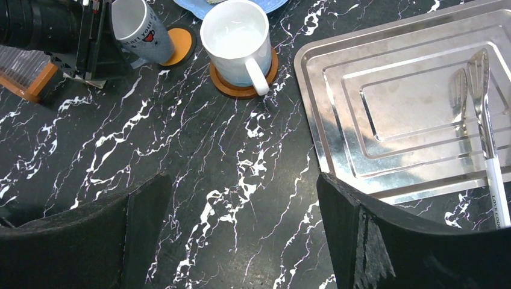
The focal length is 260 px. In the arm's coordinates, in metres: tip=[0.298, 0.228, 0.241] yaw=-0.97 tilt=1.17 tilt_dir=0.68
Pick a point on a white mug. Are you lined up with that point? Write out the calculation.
White mug: pixel (235, 35)
Where the gripper would land if it went straight down: (276, 204)
Error right in the image ≈ -0.039 m
Error up in the image ≈ 0.206 m
Image right, in the arm's axes = (cos(yaw), sin(yaw)) = (cos(-0.97), sin(-0.97)) = (0.565, -0.825)
Image up, in the arm's axes = (-sin(yaw), cos(yaw)) = (0.825, 0.565)
Move = error right × image right + error up × image up = -0.039 × (0.565, -0.825) + 0.206 × (0.825, 0.565) = (0.148, 0.149) m
New position = tip + move = (0.298, 0.228) + (0.148, 0.149) = (0.446, 0.377) m
Length of the move = √(0.148² + 0.149²) = 0.210 m
Lined up (within 0.02 m)? 0.210 ≥ 0.02, so no
